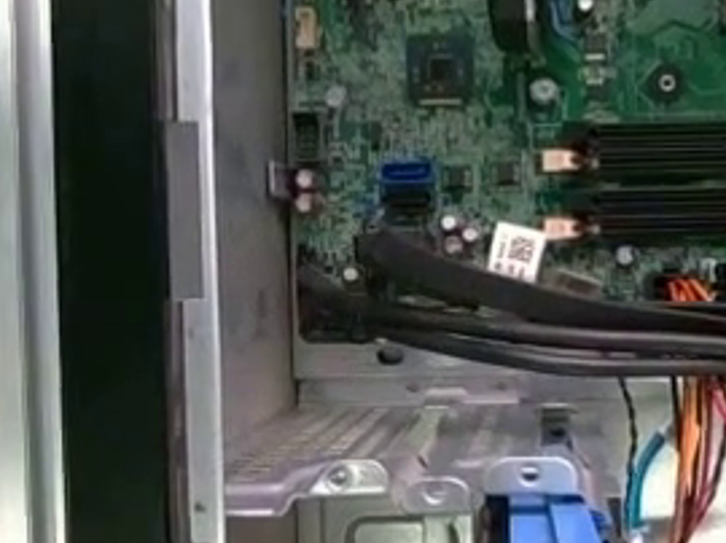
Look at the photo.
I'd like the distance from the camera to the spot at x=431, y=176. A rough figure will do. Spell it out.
thirteen inches
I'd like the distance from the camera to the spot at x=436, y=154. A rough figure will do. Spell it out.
thirteen inches
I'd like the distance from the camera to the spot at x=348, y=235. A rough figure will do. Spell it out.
thirteen inches
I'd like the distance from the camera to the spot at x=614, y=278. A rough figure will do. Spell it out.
thirteen inches
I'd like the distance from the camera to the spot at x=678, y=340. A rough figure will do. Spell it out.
ten inches
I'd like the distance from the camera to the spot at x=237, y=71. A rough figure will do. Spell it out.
twelve inches
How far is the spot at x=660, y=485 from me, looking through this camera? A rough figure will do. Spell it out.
eleven inches
